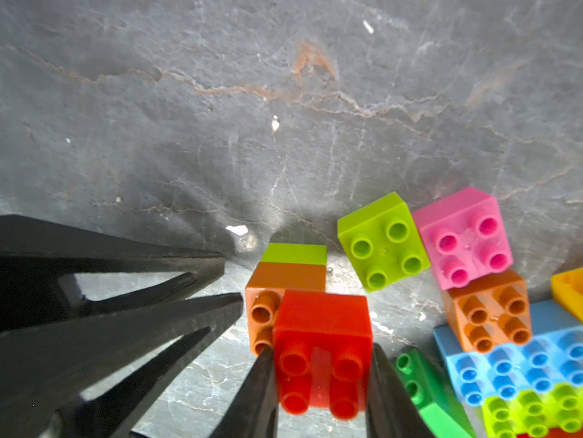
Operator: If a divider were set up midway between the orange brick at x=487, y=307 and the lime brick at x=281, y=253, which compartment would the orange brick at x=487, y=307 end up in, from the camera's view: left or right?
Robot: right
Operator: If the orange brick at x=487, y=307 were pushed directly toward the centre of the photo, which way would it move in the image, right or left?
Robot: left
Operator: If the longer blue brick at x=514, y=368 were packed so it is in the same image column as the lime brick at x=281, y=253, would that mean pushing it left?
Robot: yes
